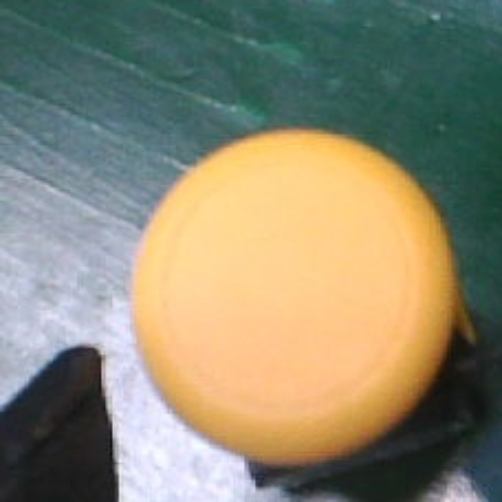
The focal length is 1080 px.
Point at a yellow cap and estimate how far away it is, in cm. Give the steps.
Location: (296, 291)
Edge pixels: (177, 413), (411, 179)
Size in the image = sqrt((411 - 177)**2 + (413 - 179)**2) = 331 px
Actual size ~ 3.7 cm
Depth = focal length * actual size / size in the image = 1080 * 3.7 / 331 = 12.1 cm
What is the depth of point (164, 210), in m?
0.13
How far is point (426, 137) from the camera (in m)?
0.20
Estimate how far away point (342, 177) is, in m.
0.13
